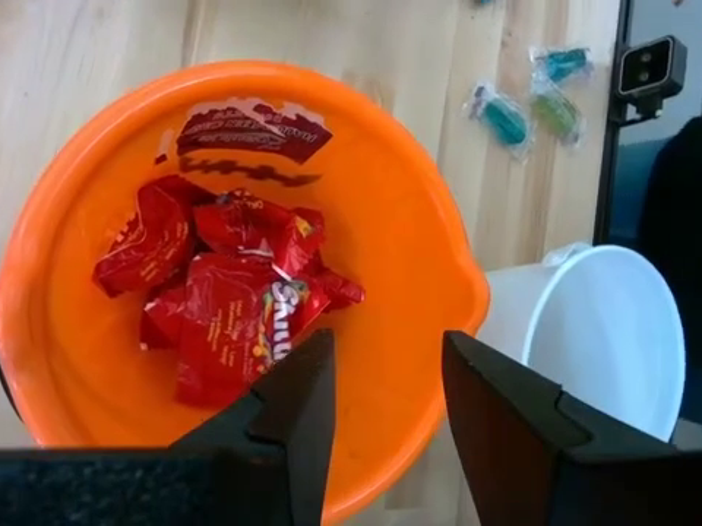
Prompt: Work out where to send the fingers, relative to themselves, to reach the orange bowl at (91, 386). Tell me briefly.
Response: Roughly 0.102 m left, 0.042 m down and 0.047 m forward.

